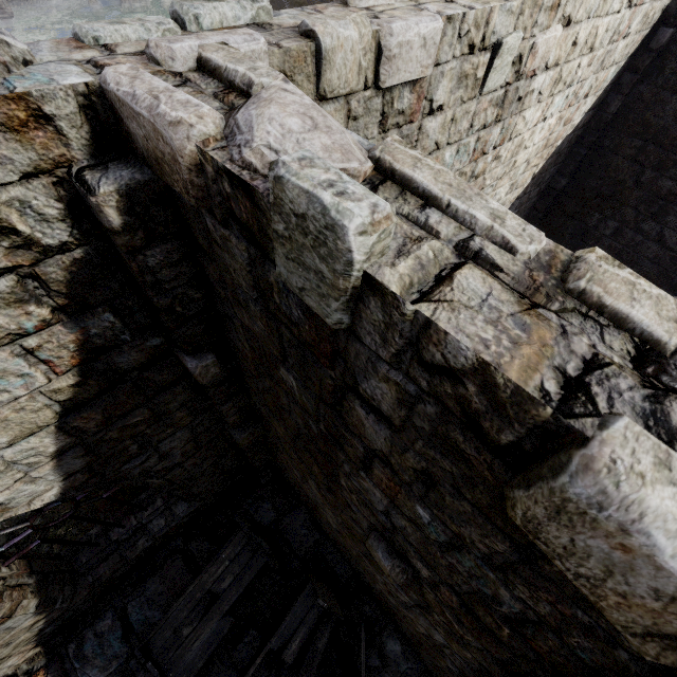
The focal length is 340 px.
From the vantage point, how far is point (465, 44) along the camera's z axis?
10.1 ft

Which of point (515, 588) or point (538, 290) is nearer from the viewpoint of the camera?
point (538, 290)

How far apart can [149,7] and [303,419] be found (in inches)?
1507

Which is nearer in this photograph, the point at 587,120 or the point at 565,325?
the point at 565,325

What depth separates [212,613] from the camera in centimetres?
550

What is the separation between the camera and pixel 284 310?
5.27ft

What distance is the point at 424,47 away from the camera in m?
2.63

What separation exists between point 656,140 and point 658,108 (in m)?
0.59

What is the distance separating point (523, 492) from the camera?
90cm

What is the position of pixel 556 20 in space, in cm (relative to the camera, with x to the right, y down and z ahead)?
(246, -358, 381)

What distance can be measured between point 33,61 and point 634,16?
7.79m

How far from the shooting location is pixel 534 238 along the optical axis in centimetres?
110

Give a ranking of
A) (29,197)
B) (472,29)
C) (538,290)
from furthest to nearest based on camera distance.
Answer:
(472,29)
(29,197)
(538,290)

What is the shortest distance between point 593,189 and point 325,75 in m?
9.02

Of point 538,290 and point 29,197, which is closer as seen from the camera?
point 538,290

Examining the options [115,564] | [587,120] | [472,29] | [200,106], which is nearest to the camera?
[200,106]

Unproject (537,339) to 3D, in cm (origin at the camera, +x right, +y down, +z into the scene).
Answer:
(53, 0, 89)

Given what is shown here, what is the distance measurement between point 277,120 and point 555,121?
22.2 feet

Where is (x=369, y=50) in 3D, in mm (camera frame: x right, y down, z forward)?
(224, -2071, 2432)

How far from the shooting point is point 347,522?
132 inches

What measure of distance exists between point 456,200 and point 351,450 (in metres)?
1.52

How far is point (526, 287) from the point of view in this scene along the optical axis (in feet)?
3.31

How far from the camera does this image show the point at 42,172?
162 centimetres
